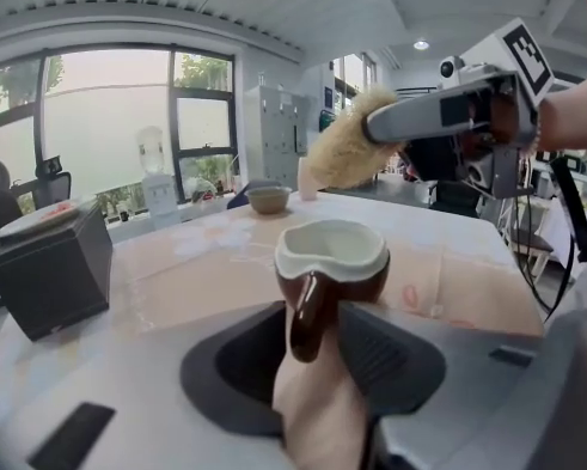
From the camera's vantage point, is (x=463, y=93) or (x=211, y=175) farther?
(x=211, y=175)

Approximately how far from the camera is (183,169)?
7.114 feet

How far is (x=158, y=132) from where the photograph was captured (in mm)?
1443

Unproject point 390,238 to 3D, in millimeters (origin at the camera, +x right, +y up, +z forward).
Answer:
(160, -9, 275)

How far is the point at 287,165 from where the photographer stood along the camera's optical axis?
245.5 cm

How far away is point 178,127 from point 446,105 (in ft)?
9.10

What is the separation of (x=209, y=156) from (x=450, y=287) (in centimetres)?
285.7

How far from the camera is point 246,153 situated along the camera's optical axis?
238.0 centimetres

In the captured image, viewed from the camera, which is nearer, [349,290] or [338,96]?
[349,290]

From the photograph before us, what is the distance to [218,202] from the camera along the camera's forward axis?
2205 mm

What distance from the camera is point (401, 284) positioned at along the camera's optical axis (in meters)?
0.18

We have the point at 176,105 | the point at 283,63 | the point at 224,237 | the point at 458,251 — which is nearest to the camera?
the point at 458,251

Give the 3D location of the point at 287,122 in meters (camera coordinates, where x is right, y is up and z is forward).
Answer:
(-0.111, 1.572, 2.245)

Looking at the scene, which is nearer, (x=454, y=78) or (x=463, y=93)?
(x=463, y=93)

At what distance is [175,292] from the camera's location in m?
0.19

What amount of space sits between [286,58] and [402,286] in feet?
12.11

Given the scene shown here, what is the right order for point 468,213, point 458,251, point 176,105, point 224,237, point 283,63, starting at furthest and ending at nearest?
point 283,63
point 176,105
point 468,213
point 224,237
point 458,251

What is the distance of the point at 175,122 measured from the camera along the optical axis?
1862mm

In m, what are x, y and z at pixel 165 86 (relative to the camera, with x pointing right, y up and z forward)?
(-1.686, 1.796, 1.595)

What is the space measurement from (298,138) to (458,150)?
2.71m

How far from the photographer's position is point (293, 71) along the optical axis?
2459 mm

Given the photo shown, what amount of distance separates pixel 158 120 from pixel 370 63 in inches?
236.76

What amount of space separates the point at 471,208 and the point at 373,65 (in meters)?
5.85
